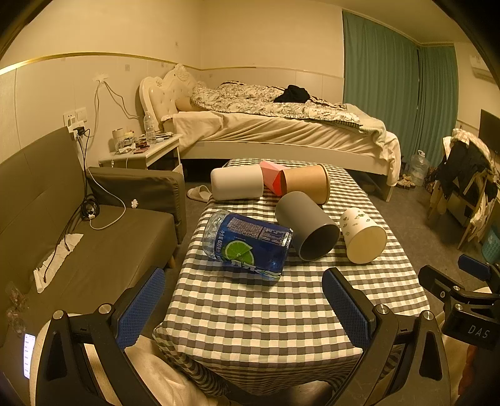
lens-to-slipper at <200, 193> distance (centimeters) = 137.9
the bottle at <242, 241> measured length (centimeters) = 10.7
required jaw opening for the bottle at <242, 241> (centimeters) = 6.5
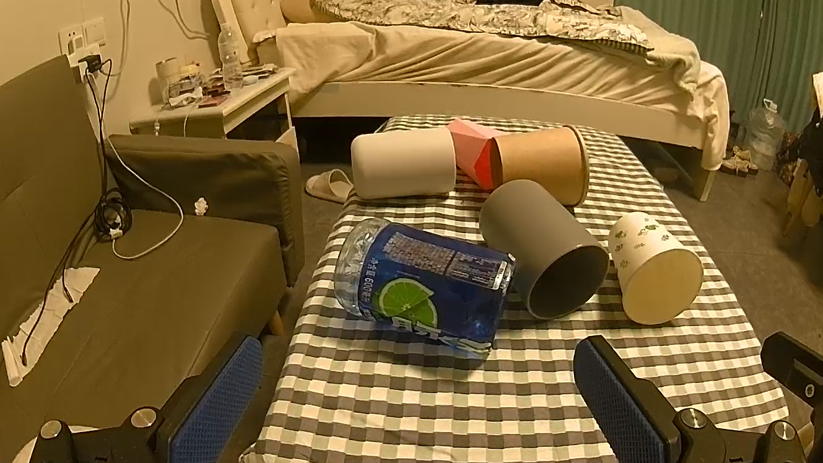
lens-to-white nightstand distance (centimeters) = 86.5
